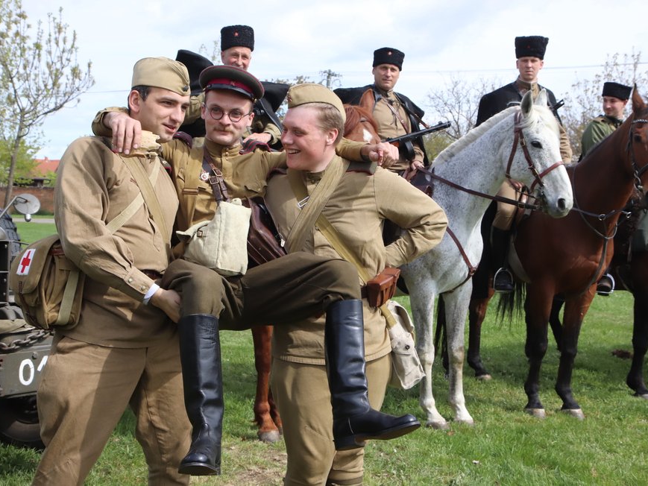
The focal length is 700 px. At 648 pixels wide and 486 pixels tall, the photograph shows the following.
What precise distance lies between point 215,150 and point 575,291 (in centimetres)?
483

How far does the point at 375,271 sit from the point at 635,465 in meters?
3.39

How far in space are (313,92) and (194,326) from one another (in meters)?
1.13

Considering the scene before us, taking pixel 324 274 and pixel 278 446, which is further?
pixel 278 446

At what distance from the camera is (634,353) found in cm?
780

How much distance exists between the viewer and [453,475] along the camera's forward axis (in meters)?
4.84

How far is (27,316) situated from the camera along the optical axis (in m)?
2.77

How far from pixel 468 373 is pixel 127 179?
6547 mm

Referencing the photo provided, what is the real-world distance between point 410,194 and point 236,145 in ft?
2.65

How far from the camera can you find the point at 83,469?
8.94 ft

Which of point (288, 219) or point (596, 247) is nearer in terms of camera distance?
point (288, 219)

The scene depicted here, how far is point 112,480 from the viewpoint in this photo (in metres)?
4.56

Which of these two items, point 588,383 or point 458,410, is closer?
point 458,410

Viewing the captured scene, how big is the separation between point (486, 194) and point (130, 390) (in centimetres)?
391

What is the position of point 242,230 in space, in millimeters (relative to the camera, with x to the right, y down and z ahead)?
(-319, -48, 2749)

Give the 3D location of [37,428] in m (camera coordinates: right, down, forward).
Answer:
(-2.06, 1.33, 5.03)

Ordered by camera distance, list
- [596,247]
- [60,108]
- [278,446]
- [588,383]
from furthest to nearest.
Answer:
[60,108] > [588,383] > [596,247] > [278,446]

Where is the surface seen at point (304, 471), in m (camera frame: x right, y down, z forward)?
(-0.08, 0.93, 2.84)

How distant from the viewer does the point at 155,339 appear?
2860 millimetres

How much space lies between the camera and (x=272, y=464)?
5.02m

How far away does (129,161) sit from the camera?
9.27 feet

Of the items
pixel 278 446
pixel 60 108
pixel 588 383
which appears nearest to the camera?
pixel 278 446

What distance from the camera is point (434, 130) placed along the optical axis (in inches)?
216
